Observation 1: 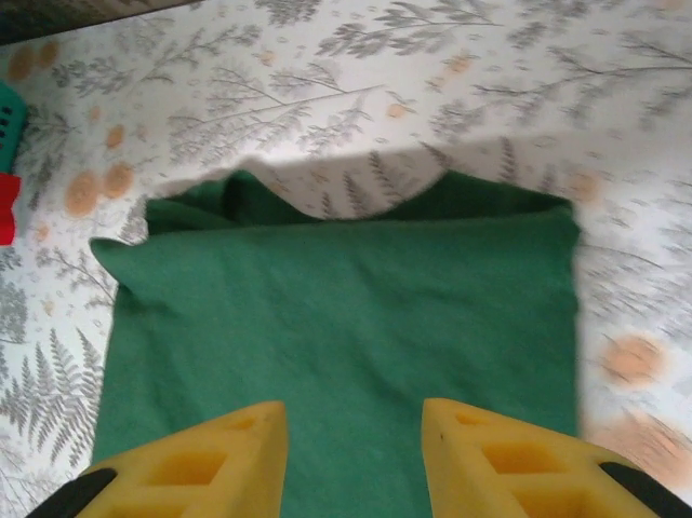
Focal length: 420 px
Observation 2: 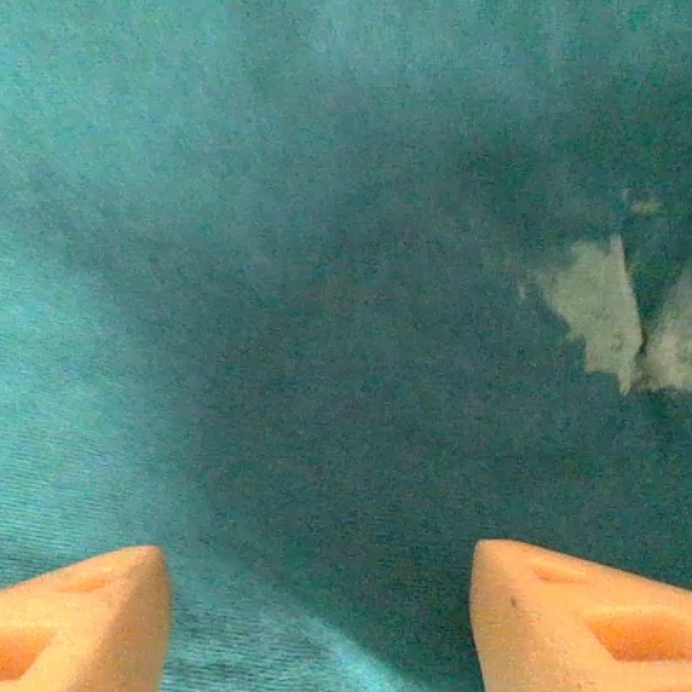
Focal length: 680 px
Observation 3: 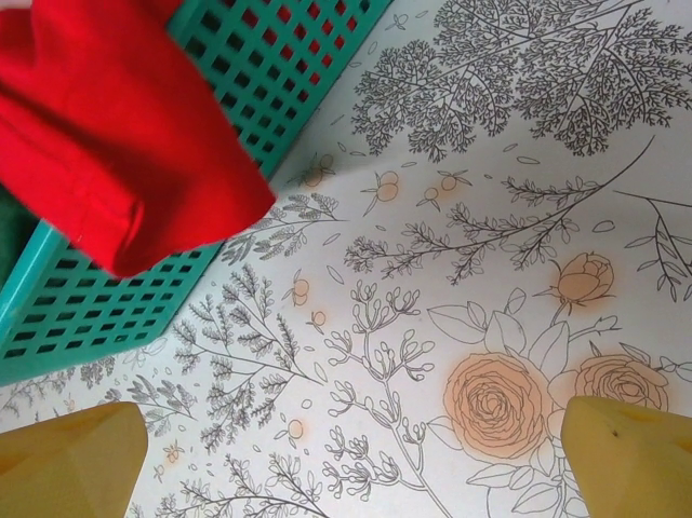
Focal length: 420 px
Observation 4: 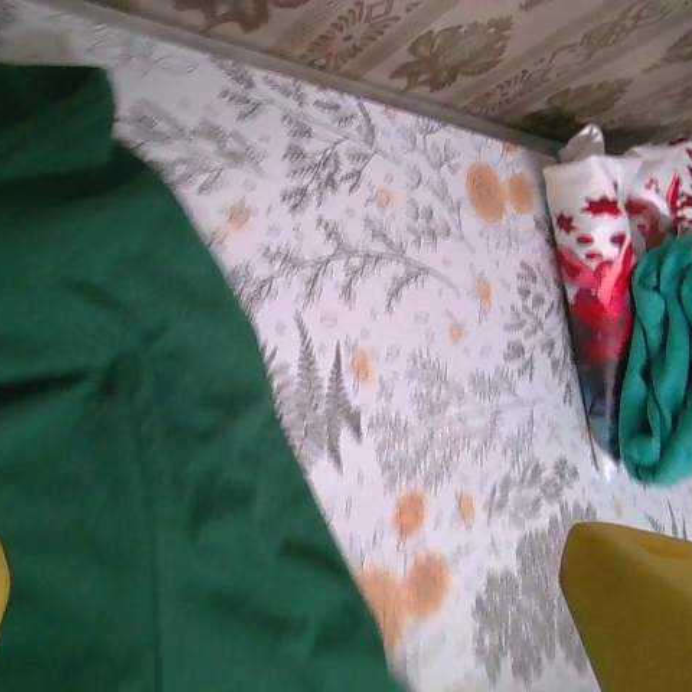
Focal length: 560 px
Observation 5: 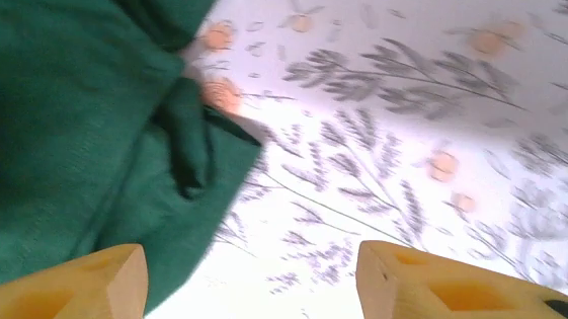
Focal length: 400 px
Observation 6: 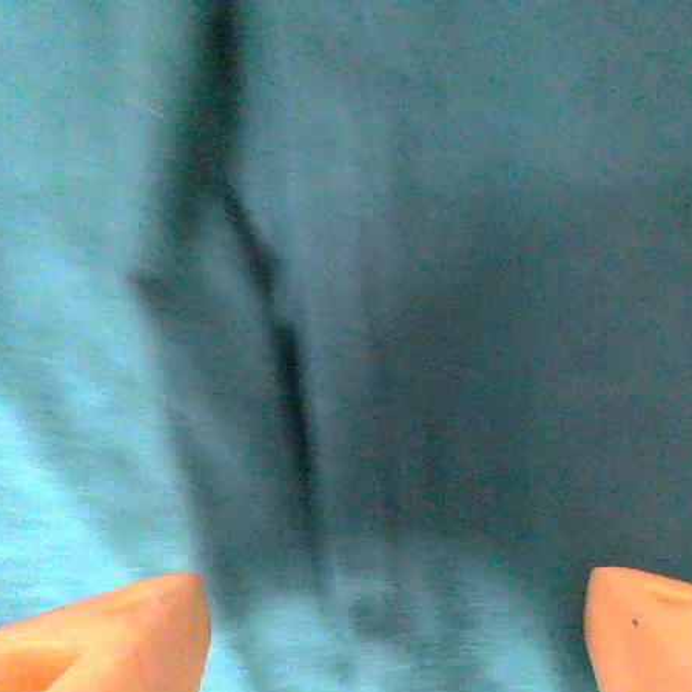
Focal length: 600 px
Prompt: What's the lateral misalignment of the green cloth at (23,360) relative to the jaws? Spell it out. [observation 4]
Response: Left: eight centimetres

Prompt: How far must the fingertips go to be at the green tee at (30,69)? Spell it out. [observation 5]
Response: Sixteen centimetres

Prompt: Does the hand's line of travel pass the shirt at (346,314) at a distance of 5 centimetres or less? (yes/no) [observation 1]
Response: Yes

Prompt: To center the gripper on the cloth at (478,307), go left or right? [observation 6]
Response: Right

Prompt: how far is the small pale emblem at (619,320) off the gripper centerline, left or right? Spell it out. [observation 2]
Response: Right: four centimetres

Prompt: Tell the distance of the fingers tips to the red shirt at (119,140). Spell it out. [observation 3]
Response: Eleven centimetres

